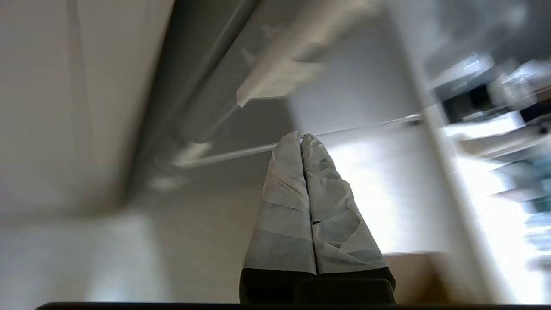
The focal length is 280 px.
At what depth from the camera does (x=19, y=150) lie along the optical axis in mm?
324

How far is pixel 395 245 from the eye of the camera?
1689 mm

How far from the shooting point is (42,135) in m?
0.326

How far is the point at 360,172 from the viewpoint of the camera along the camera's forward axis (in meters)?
1.729

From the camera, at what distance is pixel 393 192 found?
1.819m

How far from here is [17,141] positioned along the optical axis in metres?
0.308

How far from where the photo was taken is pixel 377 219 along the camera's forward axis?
1.688 m
